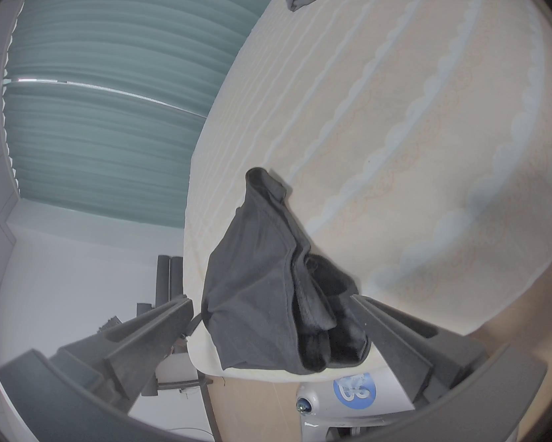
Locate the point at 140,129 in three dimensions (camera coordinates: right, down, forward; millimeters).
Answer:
(-1251, -849, 1196)

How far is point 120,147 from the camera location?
1225 mm

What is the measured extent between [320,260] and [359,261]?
3.4cm

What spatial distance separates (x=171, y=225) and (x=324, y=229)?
2.665 meters

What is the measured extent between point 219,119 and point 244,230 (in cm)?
66.1

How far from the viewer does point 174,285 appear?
6.120 feet

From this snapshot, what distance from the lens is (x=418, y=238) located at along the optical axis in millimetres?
95

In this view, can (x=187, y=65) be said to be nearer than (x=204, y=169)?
No

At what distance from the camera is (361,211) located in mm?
132

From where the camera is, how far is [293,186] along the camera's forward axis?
0.666 feet

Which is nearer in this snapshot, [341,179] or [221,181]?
[341,179]

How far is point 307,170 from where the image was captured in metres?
0.188

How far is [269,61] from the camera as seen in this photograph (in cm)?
34.1

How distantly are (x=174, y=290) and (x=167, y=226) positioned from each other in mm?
957

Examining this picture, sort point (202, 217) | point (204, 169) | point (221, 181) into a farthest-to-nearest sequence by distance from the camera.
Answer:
point (204, 169) → point (202, 217) → point (221, 181)

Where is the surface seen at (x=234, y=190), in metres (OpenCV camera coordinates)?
(-0.087, -0.065, 0.353)

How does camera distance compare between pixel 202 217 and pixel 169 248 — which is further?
pixel 169 248

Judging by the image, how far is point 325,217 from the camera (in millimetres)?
160

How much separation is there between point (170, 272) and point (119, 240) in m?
0.806

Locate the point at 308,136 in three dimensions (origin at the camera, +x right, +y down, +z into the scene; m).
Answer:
(0.041, -0.101, 0.193)

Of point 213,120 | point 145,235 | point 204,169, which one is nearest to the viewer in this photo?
point 204,169

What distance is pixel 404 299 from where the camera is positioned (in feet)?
0.310

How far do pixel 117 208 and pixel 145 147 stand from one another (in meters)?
1.038
